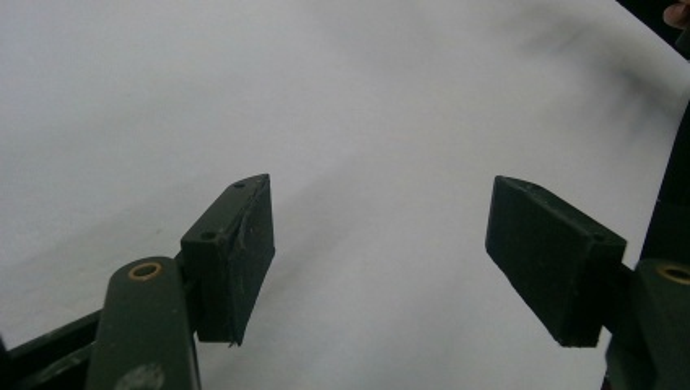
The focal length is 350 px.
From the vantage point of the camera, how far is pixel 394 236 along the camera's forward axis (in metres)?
0.17

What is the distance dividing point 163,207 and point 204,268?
8.4 centimetres

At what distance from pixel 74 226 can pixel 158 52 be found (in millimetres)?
95

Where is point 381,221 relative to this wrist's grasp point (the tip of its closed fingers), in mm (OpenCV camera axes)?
(8, 7, 61)

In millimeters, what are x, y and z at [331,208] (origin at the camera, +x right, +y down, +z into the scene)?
(-6, 7, 167)

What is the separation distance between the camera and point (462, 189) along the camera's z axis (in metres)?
0.20

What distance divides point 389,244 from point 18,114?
0.533ft

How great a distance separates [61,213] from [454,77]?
240 millimetres

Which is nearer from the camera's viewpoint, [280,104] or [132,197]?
[132,197]

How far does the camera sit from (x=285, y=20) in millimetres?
217

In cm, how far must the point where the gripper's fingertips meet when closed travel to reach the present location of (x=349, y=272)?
5.2

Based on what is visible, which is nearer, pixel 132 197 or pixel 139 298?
pixel 139 298

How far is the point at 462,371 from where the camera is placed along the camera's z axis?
15.3 centimetres

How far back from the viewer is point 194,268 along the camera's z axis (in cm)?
7.0

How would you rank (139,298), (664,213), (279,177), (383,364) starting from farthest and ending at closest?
(664,213), (279,177), (383,364), (139,298)

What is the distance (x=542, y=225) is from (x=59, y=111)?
0.18 metres

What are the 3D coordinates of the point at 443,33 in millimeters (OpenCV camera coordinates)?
(79, -127, 275)

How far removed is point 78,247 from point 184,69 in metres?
0.10

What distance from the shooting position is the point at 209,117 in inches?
6.55

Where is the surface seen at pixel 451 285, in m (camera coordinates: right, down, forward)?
(0.053, 0.044, 0.171)

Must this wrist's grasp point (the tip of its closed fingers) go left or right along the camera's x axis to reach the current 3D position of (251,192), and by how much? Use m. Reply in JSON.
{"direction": "left", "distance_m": 0.034}

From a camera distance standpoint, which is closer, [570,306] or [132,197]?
[570,306]

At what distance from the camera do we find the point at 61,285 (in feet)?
0.38

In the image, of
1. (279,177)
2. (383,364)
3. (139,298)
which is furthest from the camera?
(279,177)

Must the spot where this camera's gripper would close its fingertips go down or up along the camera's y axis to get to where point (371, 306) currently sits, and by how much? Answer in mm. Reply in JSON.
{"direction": "down", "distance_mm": 42}

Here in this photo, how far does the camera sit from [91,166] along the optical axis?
13.8 centimetres

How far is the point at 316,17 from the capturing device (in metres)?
0.23
